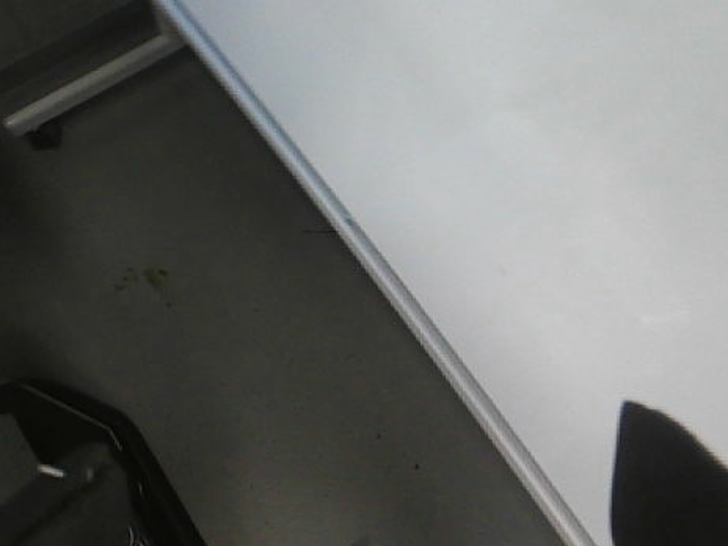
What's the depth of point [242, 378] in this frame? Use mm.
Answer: 1095
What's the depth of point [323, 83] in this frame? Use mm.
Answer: 455
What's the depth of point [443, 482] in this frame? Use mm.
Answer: 1061
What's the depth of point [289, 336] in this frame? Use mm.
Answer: 1120
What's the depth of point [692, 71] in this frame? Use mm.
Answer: 315
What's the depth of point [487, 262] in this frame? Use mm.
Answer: 413
